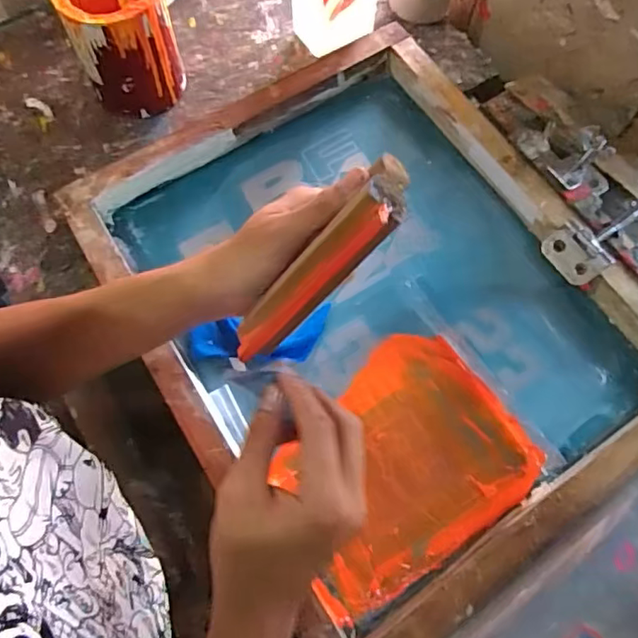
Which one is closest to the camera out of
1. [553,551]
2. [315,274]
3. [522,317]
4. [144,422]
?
[315,274]

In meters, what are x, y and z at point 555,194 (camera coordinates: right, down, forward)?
(0.256, -0.134, 0.595)

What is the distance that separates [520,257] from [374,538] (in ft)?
1.092

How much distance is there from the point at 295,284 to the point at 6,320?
23.5 cm

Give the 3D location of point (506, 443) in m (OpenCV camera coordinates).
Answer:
(0.178, 0.118, 0.531)

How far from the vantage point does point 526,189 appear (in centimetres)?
60.9

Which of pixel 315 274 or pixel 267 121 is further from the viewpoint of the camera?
pixel 267 121

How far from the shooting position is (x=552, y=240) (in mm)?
571

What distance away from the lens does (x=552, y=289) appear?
59.5cm

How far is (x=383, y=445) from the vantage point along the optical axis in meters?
0.535

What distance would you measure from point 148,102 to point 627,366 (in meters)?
0.609

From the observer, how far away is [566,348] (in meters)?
0.573

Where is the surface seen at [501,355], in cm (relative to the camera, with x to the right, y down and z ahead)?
(18.7, 3.7, 56.7)

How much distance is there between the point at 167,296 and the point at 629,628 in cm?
47.5

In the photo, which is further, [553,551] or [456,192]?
[456,192]

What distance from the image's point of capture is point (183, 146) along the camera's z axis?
614mm

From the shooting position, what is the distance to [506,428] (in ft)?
1.753

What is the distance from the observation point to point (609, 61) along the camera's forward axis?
648mm

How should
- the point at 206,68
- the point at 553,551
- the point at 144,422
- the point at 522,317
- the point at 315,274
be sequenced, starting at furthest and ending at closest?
the point at 206,68 > the point at 144,422 > the point at 522,317 > the point at 553,551 > the point at 315,274

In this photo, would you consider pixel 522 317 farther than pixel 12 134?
No

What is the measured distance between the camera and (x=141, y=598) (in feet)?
1.324

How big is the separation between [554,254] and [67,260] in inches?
20.34

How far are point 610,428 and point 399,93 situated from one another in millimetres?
453
